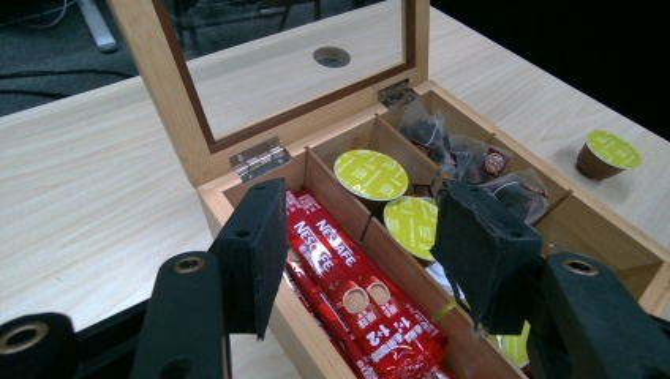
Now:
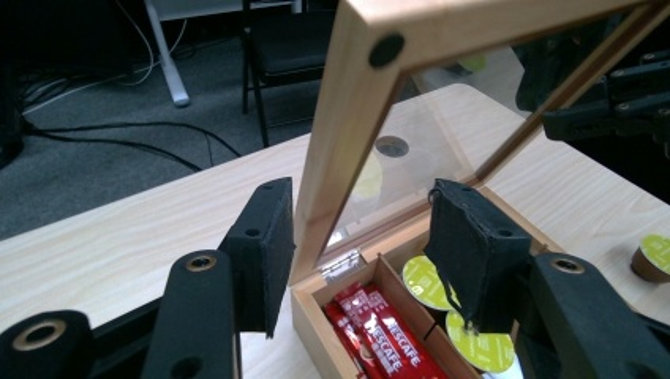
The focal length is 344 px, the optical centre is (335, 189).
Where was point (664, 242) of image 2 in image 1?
[608, 136]
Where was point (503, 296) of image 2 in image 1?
on the gripper
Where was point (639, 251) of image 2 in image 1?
[584, 148]
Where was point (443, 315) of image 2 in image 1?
[381, 206]
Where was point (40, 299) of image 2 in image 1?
out of view
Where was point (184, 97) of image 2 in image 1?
[109, 41]
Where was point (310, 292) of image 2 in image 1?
[220, 190]
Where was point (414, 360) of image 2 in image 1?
[349, 260]
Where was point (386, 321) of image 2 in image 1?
[317, 223]
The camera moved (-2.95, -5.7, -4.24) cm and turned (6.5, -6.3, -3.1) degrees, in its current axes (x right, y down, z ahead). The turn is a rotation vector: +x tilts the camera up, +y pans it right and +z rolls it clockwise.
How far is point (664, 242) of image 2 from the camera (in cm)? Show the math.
Match in image 1: (608, 136)
Lens distortion: small
Without the rotation = (608, 136) rotated by (-6.5, 6.3, 3.1) degrees = (675, 189)
Disparity in y = 189 - 242 = -53 px
Pixels from centre = 189 - 189 = 0 px
Depth = (focal length · move down - pixels from centre · move ahead) / disparity = (344 · (-5.7) - 0 · (-4.24)) / (-53) = (-1960.8 - 0) / (-53) = -1960.8 / (-53) = 37.0 cm
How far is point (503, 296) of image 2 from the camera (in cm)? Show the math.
Match in image 1: it moves with the camera, so can't triangulate
Depth ≈ 7.7 cm
